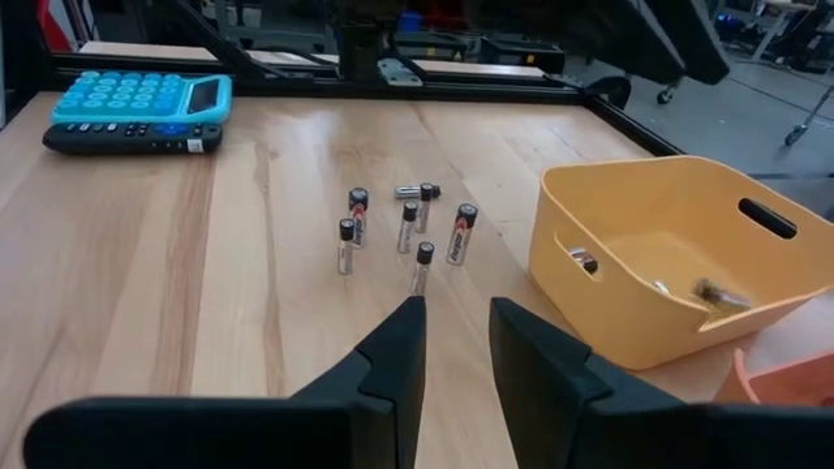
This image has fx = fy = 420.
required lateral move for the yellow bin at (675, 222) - Right
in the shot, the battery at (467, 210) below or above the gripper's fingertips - Above
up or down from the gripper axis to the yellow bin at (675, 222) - Down
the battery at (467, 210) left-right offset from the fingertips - Right by 2.4 cm
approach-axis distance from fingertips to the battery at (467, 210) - 19.7 cm
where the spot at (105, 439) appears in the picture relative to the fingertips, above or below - Below
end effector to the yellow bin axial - 27.1 cm
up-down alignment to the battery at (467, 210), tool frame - Down by 3.4 cm
